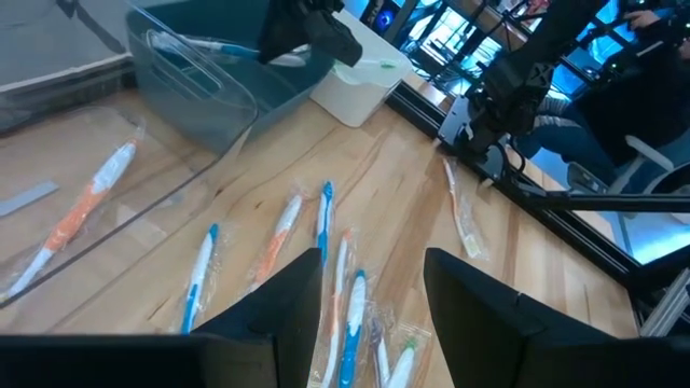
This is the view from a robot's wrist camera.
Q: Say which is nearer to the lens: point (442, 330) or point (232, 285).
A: point (442, 330)
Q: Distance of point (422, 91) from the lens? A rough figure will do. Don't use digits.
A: six hundred seventy-five millimetres
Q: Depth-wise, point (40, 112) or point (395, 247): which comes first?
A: point (40, 112)
